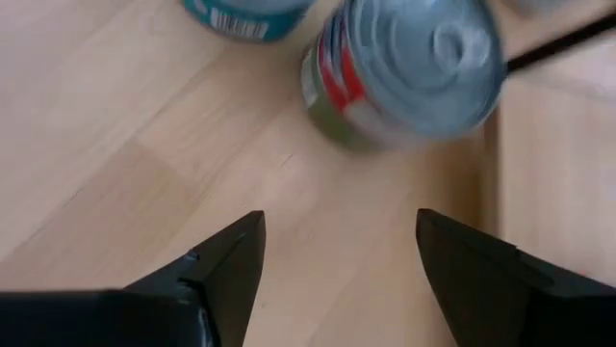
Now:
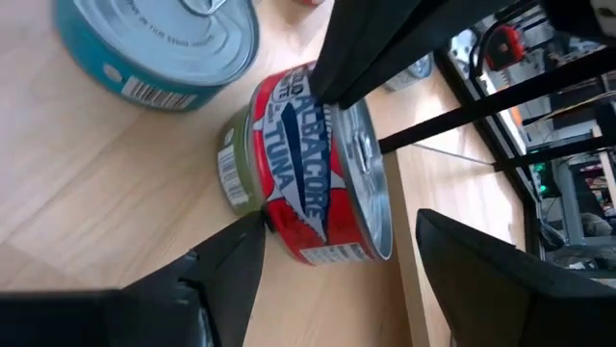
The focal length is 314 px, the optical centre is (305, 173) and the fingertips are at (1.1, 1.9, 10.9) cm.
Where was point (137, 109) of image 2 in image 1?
[224, 41]
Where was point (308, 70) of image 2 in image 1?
out of view
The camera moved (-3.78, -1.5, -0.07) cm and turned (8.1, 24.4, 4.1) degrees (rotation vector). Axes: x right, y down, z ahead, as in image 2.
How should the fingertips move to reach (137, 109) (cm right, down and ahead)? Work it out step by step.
In image 1: (224, 41)
Lens distortion: small
Without the rotation = (224, 41) rotated by (-8.1, -24.4, -4.1) degrees = (51, 79)
Shift in x = 51 − 137 = -86 px
Pixels from centre = 51 − 305 = -254 px
Depth = (focal length × move right − pixels from centre × move ahead) ÷ shift = (314 × (-3.78) − (-254) × (-0.07)) ÷ (-86) = (-1186.92 − 17.78) ÷ (-86) = -1204.7 ÷ (-86) = 14.0 cm
Right of the camera = (x − centre x) × depth ÷ focal length = (137 − 305) × 14.0 ÷ 314 = -7.5 cm
Down from the camera = (y − centre y) × depth ÷ focal length = (109 − 173) × 14.0 ÷ 314 = -2.9 cm
Offset = (right, down, depth) − fingertips = (-7.5, -2.9, 14.0) − (1.1, 1.9, 10.9) = (-8.6, -4.8, 3.1) cm
Between the fingers? no
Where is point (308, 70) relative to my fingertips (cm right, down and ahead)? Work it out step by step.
In image 1: out of view, so can't triangulate
Depth by eye ≈ 10.7 cm
Right of the camera = (x − centre x) × depth ÷ focal length = (308 − 305) × 10.7 ÷ 314 = 0.1 cm
Down from the camera = (y − centre y) × depth ÷ focal length = (70 − 173) × 10.7 ÷ 314 = -3.5 cm
Offset = (right, down, depth) − fingertips = (0.1, -3.5, 10.7) − (1.1, 1.9, 10.9) = (-1.0, -5.4, -0.2) cm
Between the fingers? no
